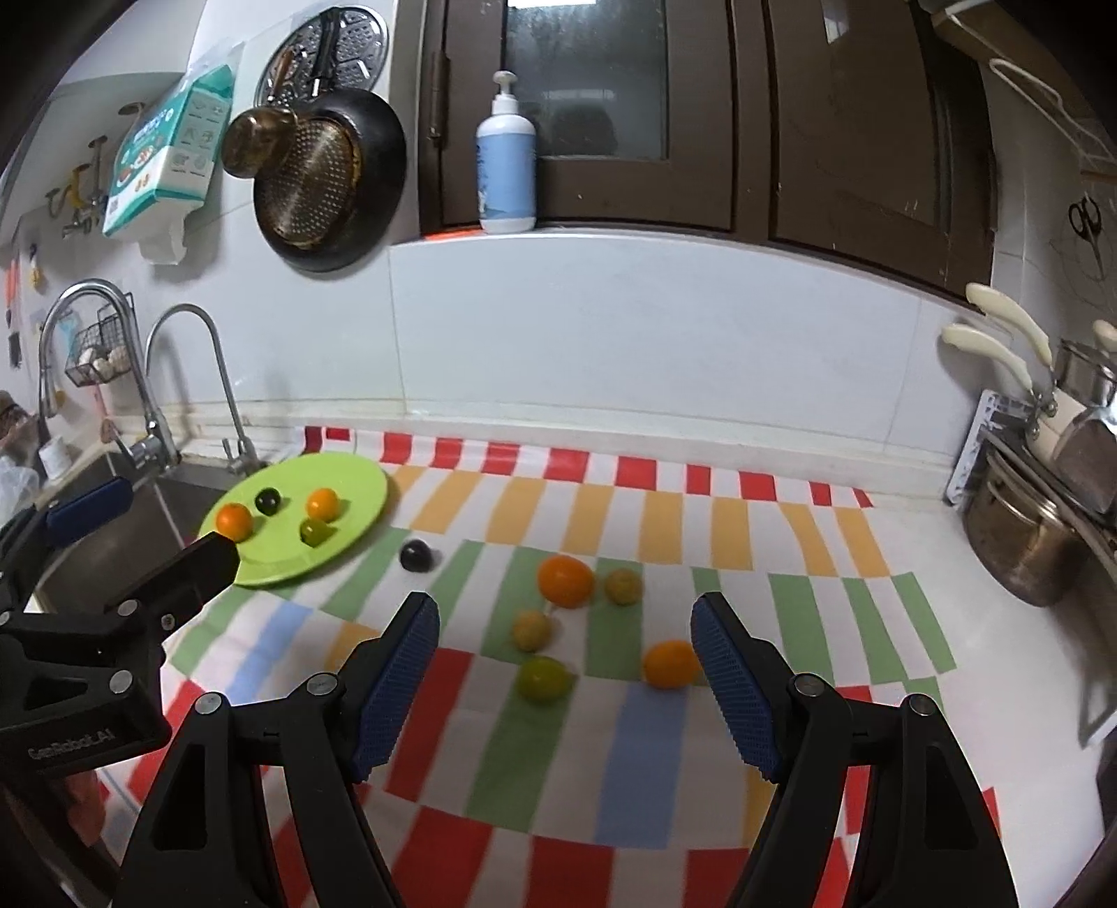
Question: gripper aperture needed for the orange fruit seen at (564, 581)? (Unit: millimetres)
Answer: 40mm

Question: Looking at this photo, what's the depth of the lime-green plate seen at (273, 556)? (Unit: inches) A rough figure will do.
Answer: 13in

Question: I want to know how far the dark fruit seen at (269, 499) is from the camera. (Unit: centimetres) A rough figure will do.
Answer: 37cm

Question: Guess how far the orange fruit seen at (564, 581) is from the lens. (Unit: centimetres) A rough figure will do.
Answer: 29cm

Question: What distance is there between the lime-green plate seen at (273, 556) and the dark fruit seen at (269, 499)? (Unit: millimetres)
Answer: 77mm

